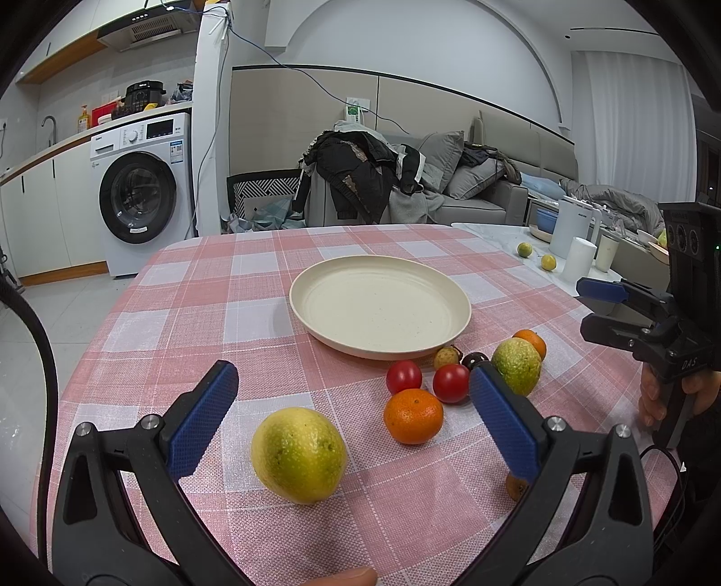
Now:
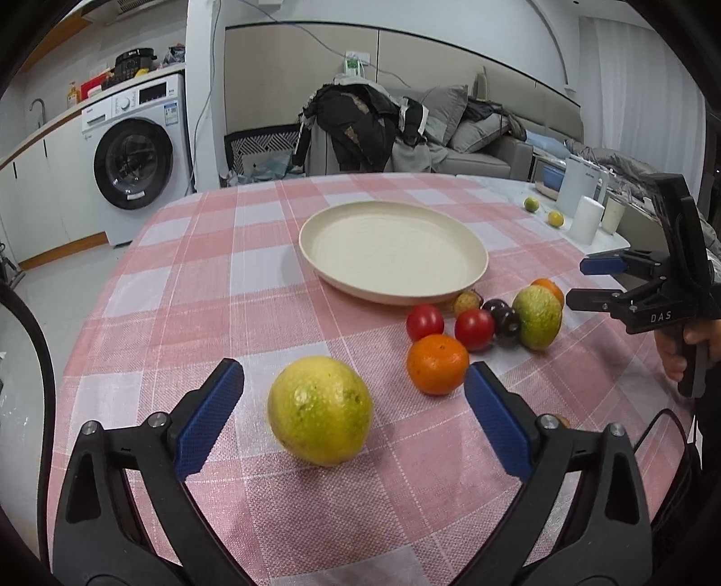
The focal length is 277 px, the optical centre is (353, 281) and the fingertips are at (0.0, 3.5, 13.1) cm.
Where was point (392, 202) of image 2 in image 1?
[383, 257]
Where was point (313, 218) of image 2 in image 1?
[306, 272]
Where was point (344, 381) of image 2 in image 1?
[319, 431]
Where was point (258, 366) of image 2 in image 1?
[246, 411]
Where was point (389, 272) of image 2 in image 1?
[375, 327]
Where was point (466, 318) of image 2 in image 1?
[444, 372]
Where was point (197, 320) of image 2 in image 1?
[191, 364]
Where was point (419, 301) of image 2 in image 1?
[401, 357]
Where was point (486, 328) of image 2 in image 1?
[462, 382]
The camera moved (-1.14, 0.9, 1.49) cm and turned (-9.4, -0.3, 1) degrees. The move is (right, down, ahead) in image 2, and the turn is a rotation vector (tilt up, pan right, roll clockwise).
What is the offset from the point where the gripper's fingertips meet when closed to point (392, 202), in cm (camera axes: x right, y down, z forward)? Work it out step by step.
In image 1: (383, 257)
Lens distortion: small
Without the rotation = (383, 257) rotated by (9.4, 0.3, -1) degrees = (385, 210)
Disparity in y = 210 - 202 = 8 px, too small to triangulate
Estimated depth: about 34.8 cm
Right of the camera: about 5.1 cm
Down from the camera: about -10.3 cm
From the fingertips = (right, down, depth) - fingertips = (5.1, -10.3, 34.8) - (0.0, 3.5, 13.1) = (5.1, -13.8, 21.7) cm
If I closed now, would that point be between the fingertips? no
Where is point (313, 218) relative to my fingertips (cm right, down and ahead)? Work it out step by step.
In image 1: (306, 272)
Lens distortion: small
Without the rotation = (306, 272) rotated by (9.4, 0.3, -1) degrees = (306, 227)
Disparity in y = 227 - 218 = 9 px, too small to triangulate
Estimated depth: about 31.0 cm
Right of the camera: about -4.5 cm
Down from the camera: about -7.3 cm
From the fingertips = (right, down, depth) - fingertips = (-4.5, -7.3, 31.0) - (0.0, 3.5, 13.1) = (-4.5, -10.8, 17.9) cm
If I closed now, would that point be between the fingertips? no
